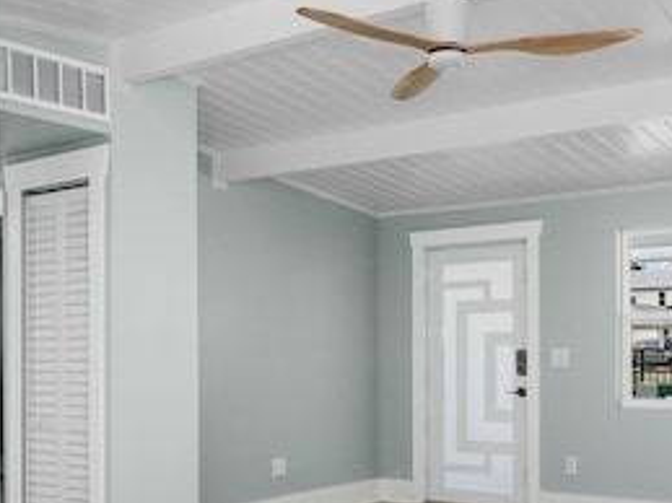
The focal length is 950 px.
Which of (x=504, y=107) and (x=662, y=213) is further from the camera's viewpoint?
(x=662, y=213)

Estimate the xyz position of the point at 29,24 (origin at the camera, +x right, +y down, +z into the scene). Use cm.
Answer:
(-122, -90, 424)

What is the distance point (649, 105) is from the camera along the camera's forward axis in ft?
14.3

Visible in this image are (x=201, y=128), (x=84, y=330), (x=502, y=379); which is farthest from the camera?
(x=502, y=379)

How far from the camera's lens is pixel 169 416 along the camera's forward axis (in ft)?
15.1

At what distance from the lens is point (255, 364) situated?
6341 mm

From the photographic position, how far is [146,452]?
14.7 ft

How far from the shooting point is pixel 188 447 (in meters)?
4.69

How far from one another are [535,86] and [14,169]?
2.56 metres

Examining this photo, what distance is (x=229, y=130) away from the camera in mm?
5734

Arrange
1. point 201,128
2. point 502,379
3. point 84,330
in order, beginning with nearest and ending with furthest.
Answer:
point 84,330 → point 201,128 → point 502,379

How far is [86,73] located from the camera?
4408 millimetres

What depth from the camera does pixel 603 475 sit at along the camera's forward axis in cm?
616

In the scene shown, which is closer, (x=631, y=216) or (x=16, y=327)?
(x=16, y=327)

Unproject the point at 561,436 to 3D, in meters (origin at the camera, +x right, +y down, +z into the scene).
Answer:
(1.57, 1.29, 6.40)

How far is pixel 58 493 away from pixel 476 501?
3.28m

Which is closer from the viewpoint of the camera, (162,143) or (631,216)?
(162,143)

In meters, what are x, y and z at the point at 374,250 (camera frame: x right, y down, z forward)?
(0.32, 0.00, 7.47)

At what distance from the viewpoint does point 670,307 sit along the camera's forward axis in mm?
6046

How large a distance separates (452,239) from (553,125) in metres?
2.37

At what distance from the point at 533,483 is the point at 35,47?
4197mm

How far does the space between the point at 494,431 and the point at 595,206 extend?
181cm

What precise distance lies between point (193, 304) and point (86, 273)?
50 centimetres
